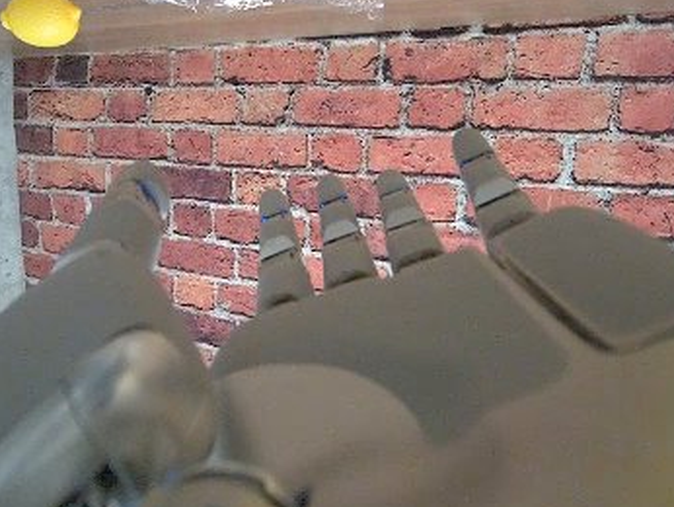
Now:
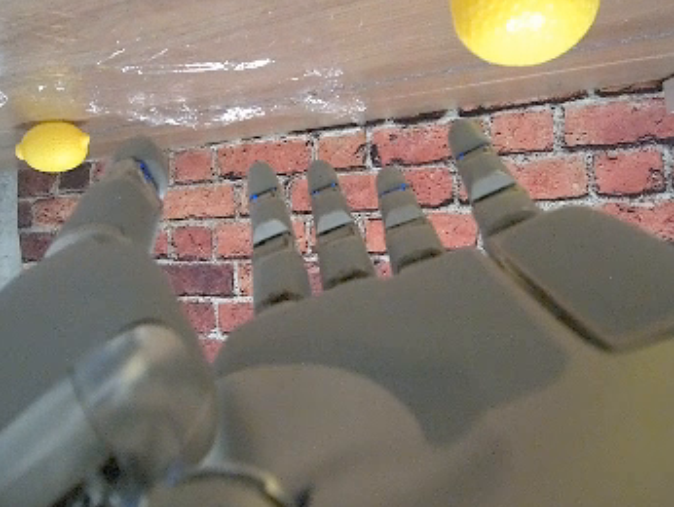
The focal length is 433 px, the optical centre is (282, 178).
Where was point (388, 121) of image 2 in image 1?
[405, 34]
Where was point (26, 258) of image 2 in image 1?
[21, 149]
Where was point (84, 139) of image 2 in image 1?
[75, 12]
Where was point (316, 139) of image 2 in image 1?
[326, 48]
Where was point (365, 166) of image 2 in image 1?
[375, 80]
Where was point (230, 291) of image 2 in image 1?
[228, 198]
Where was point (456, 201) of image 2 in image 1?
[468, 124]
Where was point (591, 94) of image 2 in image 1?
[631, 20]
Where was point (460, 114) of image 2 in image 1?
[485, 30]
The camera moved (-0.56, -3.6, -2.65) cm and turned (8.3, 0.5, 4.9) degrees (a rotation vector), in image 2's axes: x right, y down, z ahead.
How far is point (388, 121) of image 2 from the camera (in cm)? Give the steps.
In image 1: (405, 34)
Lens distortion: small, but non-square pixels can throw off triangulation
Estimated depth ≈ 74.2 cm
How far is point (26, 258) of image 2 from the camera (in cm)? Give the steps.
In image 1: (21, 149)
Lens distortion: small, but non-square pixels can throw off triangulation
Estimated depth ≈ 99.0 cm
